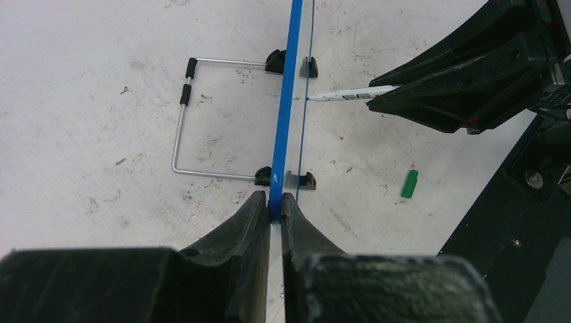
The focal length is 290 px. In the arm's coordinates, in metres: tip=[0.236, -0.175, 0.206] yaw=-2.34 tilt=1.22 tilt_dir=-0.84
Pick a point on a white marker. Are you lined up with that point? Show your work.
White marker: at (365, 93)
Where the gripper would land, going straight down: (273, 198)
Gap right in the picture ≈ 0.093 m
Gap up in the picture ≈ 0.115 m
Picture right, in the arm's axes = (cos(yaw), sin(yaw)) = (cos(-2.34), sin(-2.34)) = (-0.696, -0.718)
Picture up, in the arm's axes = (-sin(yaw), cos(yaw)) = (0.718, -0.696)
Move = gap right · picture right + gap up · picture up = 0.093 · (-0.696, -0.718) + 0.115 · (0.718, -0.696) = (0.018, -0.147) m
New position = tip + move = (0.236, -0.175) + (0.018, -0.147) = (0.254, -0.322) m
Distance to move = √(0.018² + (-0.147)²) = 0.148 m
Lined up (within 0.02 m)? 0.148 ≥ 0.02, so no
